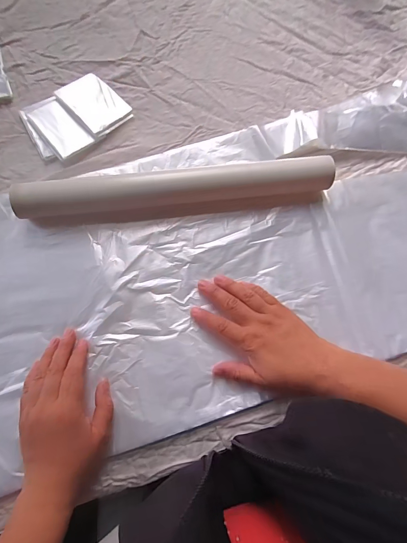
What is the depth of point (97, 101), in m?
0.400
